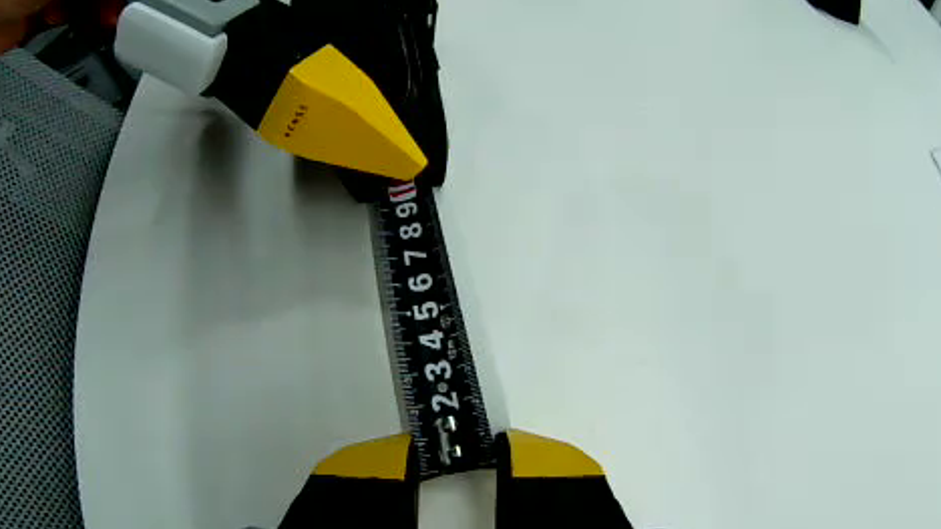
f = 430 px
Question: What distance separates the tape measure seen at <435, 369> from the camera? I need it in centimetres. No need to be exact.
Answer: 11cm.

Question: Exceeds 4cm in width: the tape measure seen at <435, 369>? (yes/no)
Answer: No.

